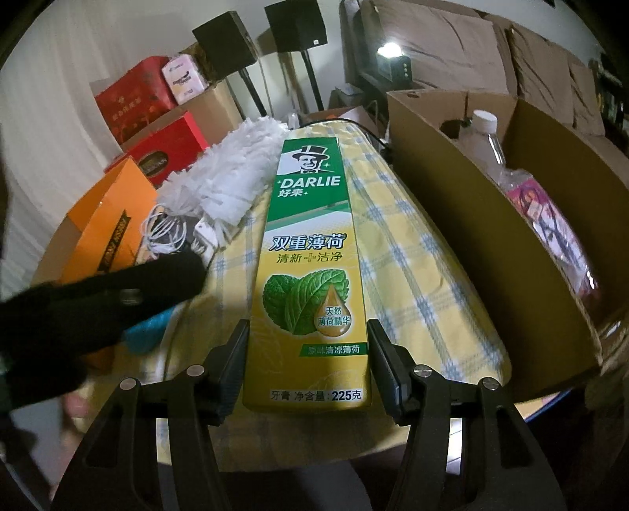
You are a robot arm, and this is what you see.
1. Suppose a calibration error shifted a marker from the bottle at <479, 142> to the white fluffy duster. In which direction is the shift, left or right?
Left
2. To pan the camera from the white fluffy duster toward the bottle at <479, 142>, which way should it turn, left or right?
Right
